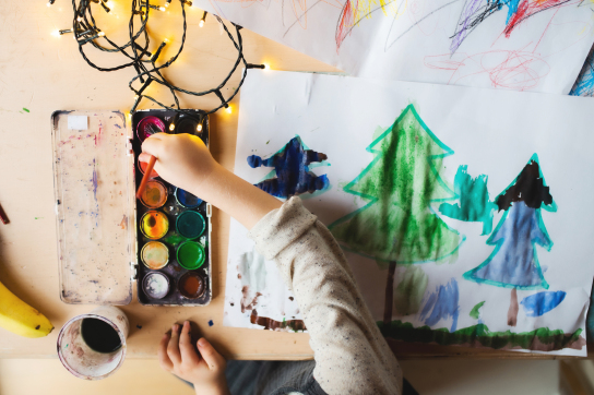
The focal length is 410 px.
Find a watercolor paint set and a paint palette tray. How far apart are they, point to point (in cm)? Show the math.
Watercolor paint set: pixel (126, 219), depth ≈ 47.1 cm
Paint palette tray: pixel (170, 222), depth ≈ 46.8 cm
Gap in the image plane ≈ 5.2 cm
Depth gap = 47.1 − 46.8 = 0.3 cm
Distance = √(gap in the image plane² + depth gap²) = √(5.2² + 0.3²) = 5.2 cm
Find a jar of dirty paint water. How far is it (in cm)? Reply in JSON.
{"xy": [94, 343], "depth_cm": 47.2}
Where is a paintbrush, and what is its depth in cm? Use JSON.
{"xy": [145, 176], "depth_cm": 42.4}
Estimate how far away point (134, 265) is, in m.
0.469
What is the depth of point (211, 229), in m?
0.467
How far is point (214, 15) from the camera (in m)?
0.453
